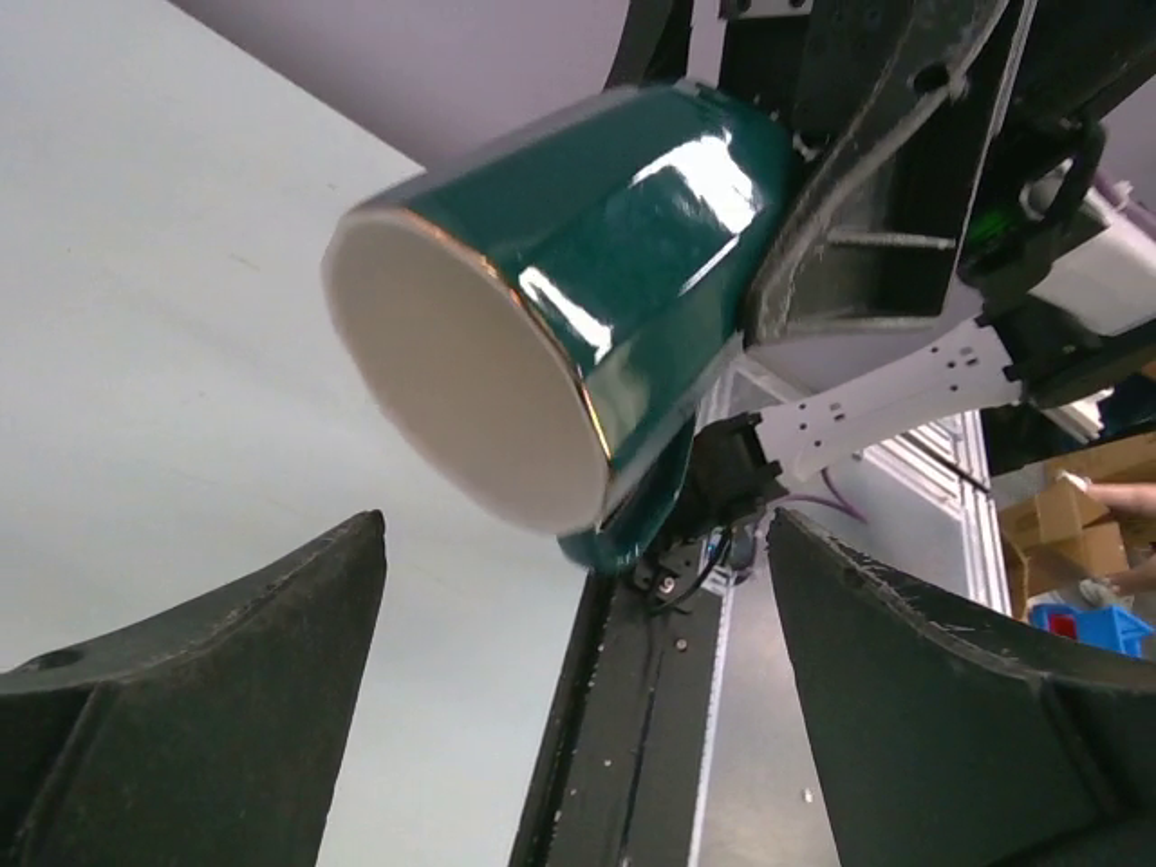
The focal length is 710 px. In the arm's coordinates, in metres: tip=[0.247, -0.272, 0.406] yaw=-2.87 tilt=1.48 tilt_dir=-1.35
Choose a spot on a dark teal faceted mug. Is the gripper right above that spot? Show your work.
Dark teal faceted mug: pixel (535, 297)
Spot straight below the gripper: (575, 522)
Error right in the picture ≈ -0.027 m
Error up in the picture ≈ 0.021 m
Picture right, in the arm's axes = (cos(yaw), sin(yaw)) = (cos(-2.87), sin(-2.87)) = (-0.963, -0.268)
Picture up, in the arm's axes = (-sin(yaw), cos(yaw)) = (0.268, -0.963)
Move = error right × picture right + error up × picture up = -0.027 × (-0.963, -0.268) + 0.021 × (0.268, -0.963) = (0.032, -0.013) m
New position = tip + move = (0.247, -0.272) + (0.032, -0.013) = (0.279, -0.285) m
Length of the move = √(0.032² + (-0.013)²) = 0.035 m
Lined up (within 0.02 m)? 0.035 ≥ 0.02, so no
